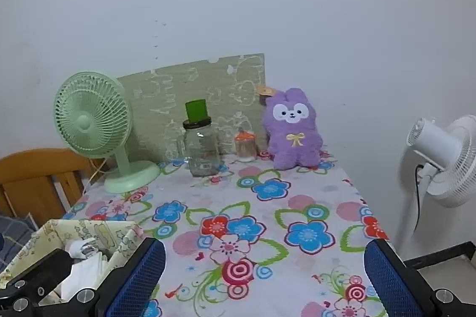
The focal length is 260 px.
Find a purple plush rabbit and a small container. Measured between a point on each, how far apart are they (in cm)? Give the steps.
Purple plush rabbit: at (295, 141), depth ≈ 62.4 cm
Small container: at (199, 147), depth ≈ 62.2 cm
Difference in the image plane ≈ 23.5 cm
Depth difference = 62.4 − 62.2 = 0.2 cm
Total distance = √(difference in the image plane² + depth difference²) = √(23.5² + 0.2²) = 23.5 cm
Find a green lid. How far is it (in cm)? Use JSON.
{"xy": [197, 109], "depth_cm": 59.5}
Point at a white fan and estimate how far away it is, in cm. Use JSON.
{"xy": [459, 153], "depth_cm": 57.9}
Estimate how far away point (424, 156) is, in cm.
64.6
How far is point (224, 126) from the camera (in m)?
0.750
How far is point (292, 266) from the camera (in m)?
0.352
